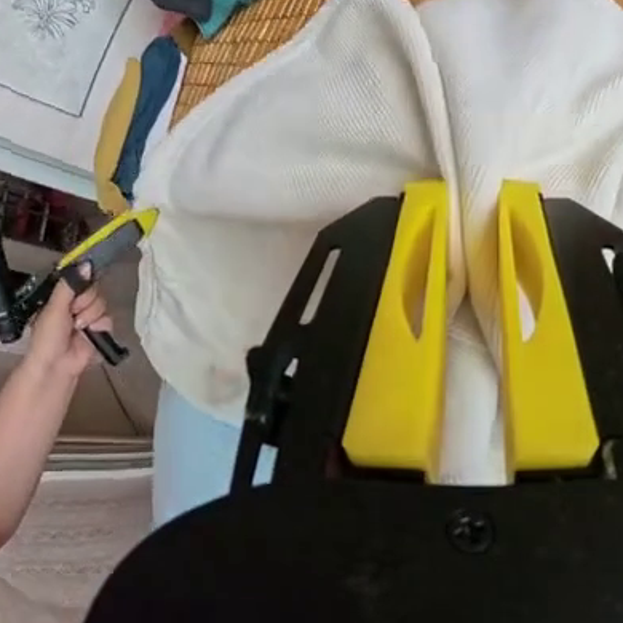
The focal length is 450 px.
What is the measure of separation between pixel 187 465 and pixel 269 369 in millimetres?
432

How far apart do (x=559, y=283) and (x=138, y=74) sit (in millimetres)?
772

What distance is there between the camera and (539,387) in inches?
2.57

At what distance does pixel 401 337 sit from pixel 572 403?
3.1 centimetres

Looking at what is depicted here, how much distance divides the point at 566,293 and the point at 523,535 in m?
0.046

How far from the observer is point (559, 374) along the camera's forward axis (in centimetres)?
6.5

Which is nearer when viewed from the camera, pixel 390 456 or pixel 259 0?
pixel 390 456

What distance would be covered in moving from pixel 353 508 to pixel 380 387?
2.2 cm

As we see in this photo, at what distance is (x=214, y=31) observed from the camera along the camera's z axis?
2.075ft

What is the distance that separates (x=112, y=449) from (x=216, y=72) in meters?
1.923

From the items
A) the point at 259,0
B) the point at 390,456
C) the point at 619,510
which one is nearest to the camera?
the point at 619,510

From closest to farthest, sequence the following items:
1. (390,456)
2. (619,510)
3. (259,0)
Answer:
(619,510) < (390,456) < (259,0)

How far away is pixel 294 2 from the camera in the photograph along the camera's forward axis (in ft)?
1.640

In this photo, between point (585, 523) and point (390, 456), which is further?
point (390, 456)

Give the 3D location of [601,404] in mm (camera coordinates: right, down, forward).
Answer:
(42, 17, 60)

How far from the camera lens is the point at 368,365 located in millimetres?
77

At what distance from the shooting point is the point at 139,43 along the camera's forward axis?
934 millimetres

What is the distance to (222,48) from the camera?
61.7cm

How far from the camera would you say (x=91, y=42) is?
2.912 feet

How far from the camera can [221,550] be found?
58 mm

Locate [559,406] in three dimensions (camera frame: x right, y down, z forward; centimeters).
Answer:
(3.6, 1.6, 6.2)

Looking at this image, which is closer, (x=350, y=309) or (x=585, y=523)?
(x=585, y=523)

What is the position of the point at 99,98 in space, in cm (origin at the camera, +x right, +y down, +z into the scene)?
(-53.0, -44.4, 95.9)
